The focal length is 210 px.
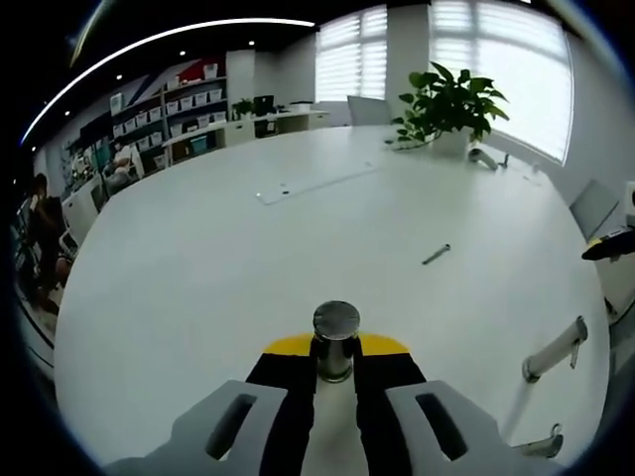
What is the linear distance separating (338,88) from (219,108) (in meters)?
2.75

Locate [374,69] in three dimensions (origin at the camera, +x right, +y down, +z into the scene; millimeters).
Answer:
(622, -2546, 2272)

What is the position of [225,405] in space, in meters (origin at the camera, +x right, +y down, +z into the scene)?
(-0.033, 0.050, 0.044)

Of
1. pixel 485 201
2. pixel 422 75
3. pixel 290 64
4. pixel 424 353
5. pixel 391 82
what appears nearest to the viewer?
pixel 424 353

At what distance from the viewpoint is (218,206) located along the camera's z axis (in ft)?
0.97

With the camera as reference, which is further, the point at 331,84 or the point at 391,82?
the point at 331,84

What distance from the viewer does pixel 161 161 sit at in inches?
125.71

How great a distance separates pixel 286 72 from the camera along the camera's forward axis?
12.321 feet

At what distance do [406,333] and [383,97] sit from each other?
3.21m

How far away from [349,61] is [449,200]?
11.893ft

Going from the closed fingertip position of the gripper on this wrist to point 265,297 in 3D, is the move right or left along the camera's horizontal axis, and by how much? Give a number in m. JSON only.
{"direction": "left", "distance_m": 0.060}

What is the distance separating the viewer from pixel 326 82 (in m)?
3.08

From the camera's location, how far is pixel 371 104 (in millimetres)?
1140

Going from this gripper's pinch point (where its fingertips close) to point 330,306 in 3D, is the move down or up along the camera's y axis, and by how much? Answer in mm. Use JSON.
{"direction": "up", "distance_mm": 30}

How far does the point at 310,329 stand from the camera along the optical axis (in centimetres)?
14.6

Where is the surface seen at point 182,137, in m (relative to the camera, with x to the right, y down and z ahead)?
(-2.004, -1.414, 2.016)

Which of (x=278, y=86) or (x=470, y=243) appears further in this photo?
(x=278, y=86)

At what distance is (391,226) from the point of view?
0.832 ft

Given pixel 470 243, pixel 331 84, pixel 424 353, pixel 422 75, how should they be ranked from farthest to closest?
pixel 331 84, pixel 422 75, pixel 470 243, pixel 424 353

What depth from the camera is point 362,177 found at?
0.39m

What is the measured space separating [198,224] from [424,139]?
0.59 meters

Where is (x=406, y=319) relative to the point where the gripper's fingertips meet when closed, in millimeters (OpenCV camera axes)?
(55, 2, 36)

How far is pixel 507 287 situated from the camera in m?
0.17

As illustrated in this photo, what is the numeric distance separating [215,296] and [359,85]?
356.4 cm

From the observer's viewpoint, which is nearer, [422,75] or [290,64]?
[422,75]

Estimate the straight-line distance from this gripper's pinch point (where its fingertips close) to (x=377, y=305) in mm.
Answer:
58

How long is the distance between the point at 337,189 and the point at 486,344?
0.971ft
